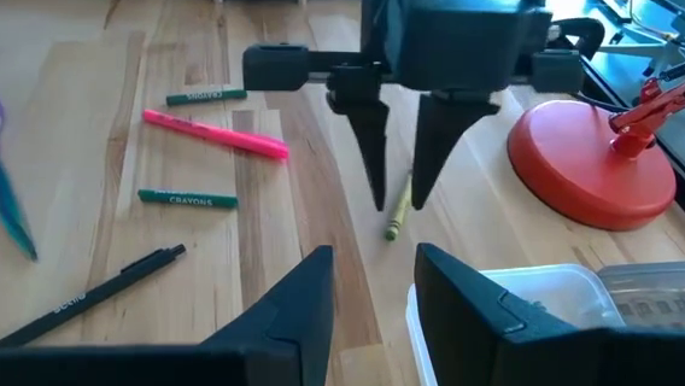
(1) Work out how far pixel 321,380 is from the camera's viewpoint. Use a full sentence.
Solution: The camera's distance to pixel 321,380 comes out to 80 millimetres.
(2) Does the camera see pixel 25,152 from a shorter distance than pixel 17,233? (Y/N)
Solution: N.
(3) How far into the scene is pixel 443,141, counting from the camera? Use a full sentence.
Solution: Pixel 443,141 sits 231 millimetres from the camera.
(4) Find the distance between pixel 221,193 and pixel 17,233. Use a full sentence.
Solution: distance from pixel 221,193 to pixel 17,233 is roughly 139 millimetres
